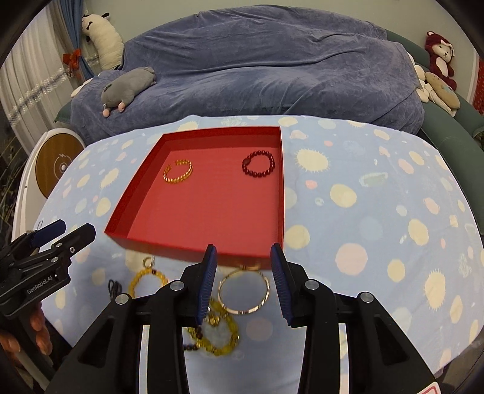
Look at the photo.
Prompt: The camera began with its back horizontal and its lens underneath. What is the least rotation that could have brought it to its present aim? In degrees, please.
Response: 39

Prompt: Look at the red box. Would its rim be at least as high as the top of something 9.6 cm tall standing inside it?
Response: Nope.

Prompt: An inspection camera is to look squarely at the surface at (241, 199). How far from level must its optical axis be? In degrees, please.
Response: 89

